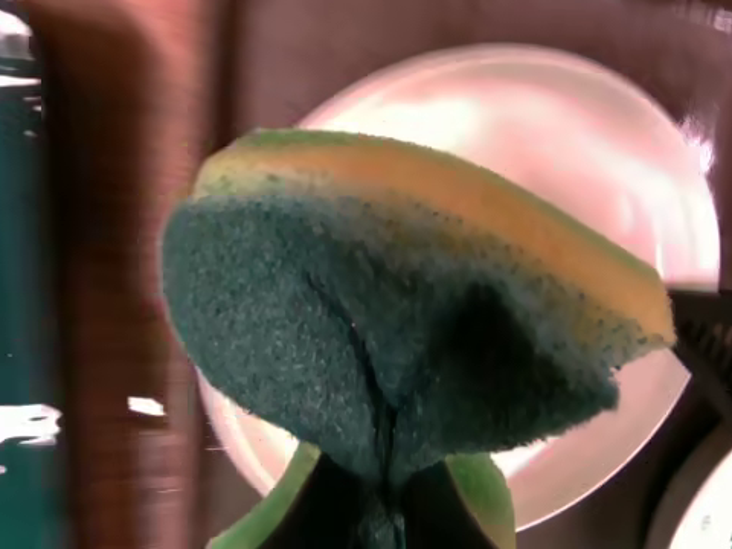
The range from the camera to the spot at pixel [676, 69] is 172 mm.
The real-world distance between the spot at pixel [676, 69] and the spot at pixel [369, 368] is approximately 172 mm.
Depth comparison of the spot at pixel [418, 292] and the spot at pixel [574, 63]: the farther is the spot at pixel [574, 63].
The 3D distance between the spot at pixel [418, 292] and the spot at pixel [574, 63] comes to 133 mm.
